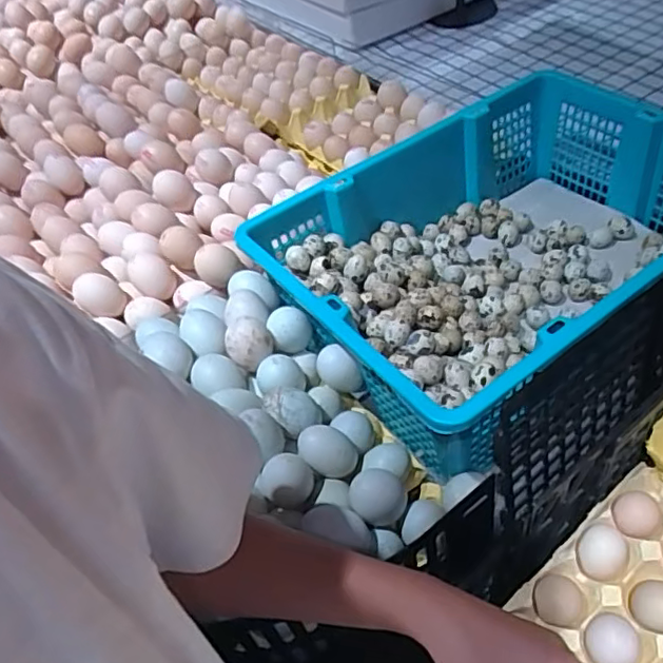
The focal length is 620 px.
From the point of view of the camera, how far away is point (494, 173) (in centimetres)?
85.3

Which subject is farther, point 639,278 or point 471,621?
point 639,278

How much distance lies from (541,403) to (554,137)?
0.474 m

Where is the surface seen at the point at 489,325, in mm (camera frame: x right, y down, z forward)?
(166, -6, 638)

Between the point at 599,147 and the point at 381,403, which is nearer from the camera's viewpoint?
the point at 381,403

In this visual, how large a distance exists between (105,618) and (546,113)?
79.8cm

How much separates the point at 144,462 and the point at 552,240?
612 mm

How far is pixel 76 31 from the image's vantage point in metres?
1.222

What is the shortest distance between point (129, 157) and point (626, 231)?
0.653m

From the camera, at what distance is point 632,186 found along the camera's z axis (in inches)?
29.99

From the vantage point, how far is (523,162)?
2.822ft

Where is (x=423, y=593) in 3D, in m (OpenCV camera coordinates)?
(0.053, 0.152, 0.343)

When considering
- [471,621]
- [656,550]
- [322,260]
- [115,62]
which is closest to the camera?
[471,621]

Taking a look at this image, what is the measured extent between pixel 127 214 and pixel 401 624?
23.26 inches

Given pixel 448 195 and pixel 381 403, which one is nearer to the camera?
pixel 381 403

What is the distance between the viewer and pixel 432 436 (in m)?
0.537

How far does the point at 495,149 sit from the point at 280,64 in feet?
1.532

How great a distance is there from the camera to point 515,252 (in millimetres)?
753

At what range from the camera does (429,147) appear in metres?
0.756

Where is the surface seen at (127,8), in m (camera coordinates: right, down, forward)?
(-0.366, -0.583, 1.236)

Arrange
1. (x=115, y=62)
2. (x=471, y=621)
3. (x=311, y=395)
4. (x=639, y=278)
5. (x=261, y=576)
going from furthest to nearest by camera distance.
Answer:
(x=115, y=62), (x=311, y=395), (x=639, y=278), (x=261, y=576), (x=471, y=621)

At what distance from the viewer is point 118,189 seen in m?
0.803

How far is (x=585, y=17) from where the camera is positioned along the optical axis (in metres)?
1.211
